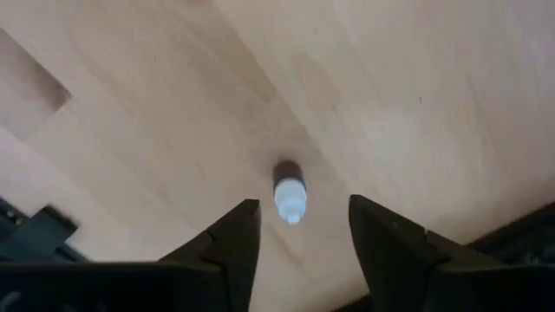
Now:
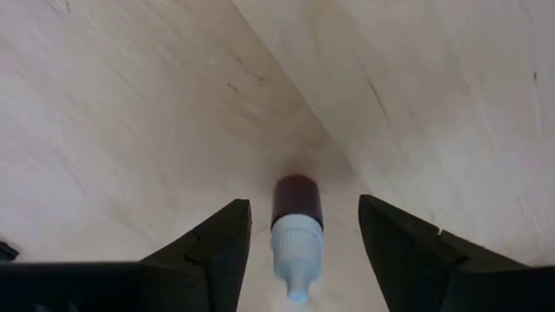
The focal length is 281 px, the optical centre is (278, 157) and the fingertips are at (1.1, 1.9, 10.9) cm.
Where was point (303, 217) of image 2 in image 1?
[293, 185]
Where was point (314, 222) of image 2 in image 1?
[300, 186]
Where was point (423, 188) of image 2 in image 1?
[370, 171]
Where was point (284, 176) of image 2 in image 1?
[279, 162]
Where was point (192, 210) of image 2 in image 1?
[217, 189]
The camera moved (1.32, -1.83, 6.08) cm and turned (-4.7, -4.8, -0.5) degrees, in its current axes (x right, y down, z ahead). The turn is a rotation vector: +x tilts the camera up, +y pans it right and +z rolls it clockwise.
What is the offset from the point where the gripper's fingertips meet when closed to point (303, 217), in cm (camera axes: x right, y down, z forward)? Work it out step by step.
Match in image 1: (293, 185)
Lens distortion: small
Corrected for the turn = (293, 185) rotated by (4.7, 4.8, 0.5) degrees = (317, 162)
Shift in y = 162 - 217 = -55 px
Pixels from centre = 162 - 157 = 5 px
Depth = (focal length × move down - pixels from centre × move ahead) / shift = (281 × (-1.83) - 5 × 6.08) / (-55) = (-514.23 - 30.4) / (-55) = -544.63 / (-55) = 9.9 cm
Right of the camera = (x - centre x) × depth / focal length = (303 - 278) × 9.9 / 281 = 0.9 cm
Down from the camera = (y - centre y) × depth / focal length = (217 - 157) × 9.9 / 281 = 2.1 cm
Offset = (right, down, depth) - fingertips = (0.9, 2.1, 9.9) - (1.1, 1.9, 10.9) = (-0.2, 0.2, -1.0) cm
Would closing now pinch that exact spot? yes
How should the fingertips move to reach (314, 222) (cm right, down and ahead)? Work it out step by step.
Match in image 1: (300, 186)
Lens distortion: small
Corrected for the turn = (300, 186) rotated by (4.7, 4.8, 0.5) degrees = (324, 163)
Shift in y = 163 - 222 = -59 px
Pixels from centre = 163 - 157 = 6 px
Depth = (focal length × move down - pixels from centre × move ahead) / shift = (281 × (-1.83) - 6 × 6.08) / (-59) = (-514.23 - 36.48) / (-59) = -550.71 / (-59) = 9.3 cm
Right of the camera = (x - centre x) × depth / focal length = (314 - 278) × 9.3 / 281 = 1.2 cm
Down from the camera = (y - centre y) × depth / focal length = (222 - 157) × 9.3 / 281 = 2.2 cm
Offset = (right, down, depth) - fingertips = (1.2, 2.2, 9.3) - (1.1, 1.9, 10.9) = (0.1, 0.3, -1.6) cm
Would closing now pinch that exact spot? yes
